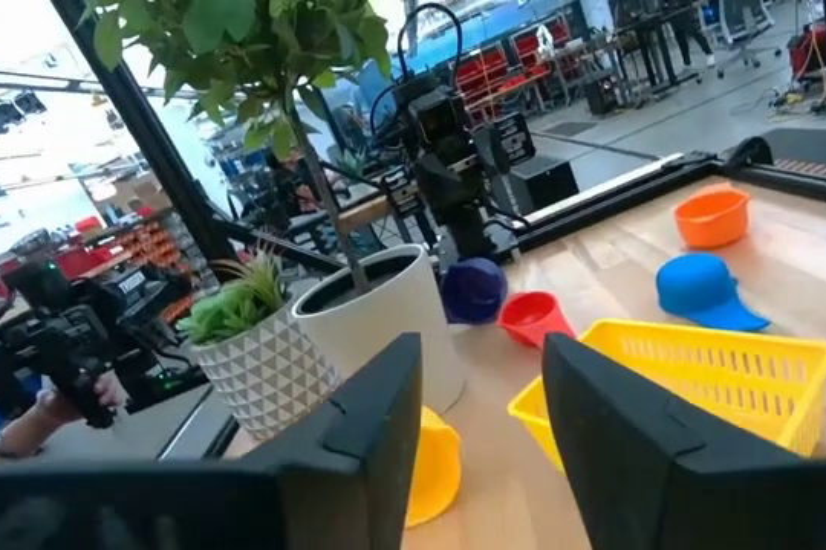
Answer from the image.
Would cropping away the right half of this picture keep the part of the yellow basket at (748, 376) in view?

no

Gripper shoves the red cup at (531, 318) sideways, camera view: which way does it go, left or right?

right

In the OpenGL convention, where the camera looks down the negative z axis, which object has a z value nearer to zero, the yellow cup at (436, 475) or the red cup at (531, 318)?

the yellow cup

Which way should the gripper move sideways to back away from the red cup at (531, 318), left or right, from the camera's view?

left

